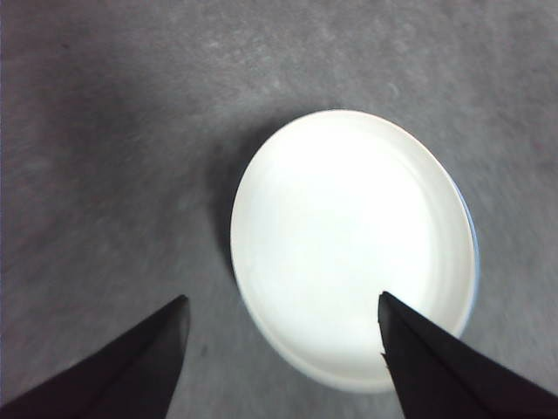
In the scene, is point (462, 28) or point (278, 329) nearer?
point (278, 329)

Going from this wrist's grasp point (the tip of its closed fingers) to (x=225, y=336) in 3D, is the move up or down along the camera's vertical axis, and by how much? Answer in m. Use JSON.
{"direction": "down", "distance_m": 0.059}

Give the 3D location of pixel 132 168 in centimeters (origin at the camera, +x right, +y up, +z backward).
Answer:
(-11.0, 3.0, -28.4)

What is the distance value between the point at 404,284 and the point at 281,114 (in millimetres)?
172

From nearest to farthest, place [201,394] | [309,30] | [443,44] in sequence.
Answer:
[201,394], [309,30], [443,44]

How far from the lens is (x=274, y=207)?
300 millimetres

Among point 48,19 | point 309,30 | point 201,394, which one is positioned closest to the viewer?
point 201,394

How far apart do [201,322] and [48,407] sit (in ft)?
0.693

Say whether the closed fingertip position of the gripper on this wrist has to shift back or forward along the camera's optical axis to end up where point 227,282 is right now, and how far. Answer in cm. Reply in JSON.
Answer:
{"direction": "forward", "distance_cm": 16.3}

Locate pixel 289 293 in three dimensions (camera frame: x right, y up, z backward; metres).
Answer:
(0.003, -0.062, -0.291)

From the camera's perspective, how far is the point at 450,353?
8.5 centimetres

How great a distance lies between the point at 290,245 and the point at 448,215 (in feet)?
0.457

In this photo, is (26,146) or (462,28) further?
(462,28)

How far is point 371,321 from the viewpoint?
307 mm

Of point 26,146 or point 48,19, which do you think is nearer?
point 26,146

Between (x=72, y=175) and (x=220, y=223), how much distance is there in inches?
4.13

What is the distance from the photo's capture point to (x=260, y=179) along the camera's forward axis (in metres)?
0.292

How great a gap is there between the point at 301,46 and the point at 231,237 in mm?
188

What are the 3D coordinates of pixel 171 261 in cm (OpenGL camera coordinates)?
(-8.0, -3.6, -27.8)

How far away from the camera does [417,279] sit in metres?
0.327

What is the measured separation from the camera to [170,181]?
29.0 cm

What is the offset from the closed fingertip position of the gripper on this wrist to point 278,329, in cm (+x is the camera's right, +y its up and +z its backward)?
(-0.6, -5.2, -14.9)

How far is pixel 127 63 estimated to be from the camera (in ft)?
0.983

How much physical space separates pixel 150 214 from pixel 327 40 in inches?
8.60

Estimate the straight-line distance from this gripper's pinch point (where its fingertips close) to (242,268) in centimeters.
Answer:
15.1

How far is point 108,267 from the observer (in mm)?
265

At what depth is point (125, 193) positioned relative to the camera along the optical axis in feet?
0.916
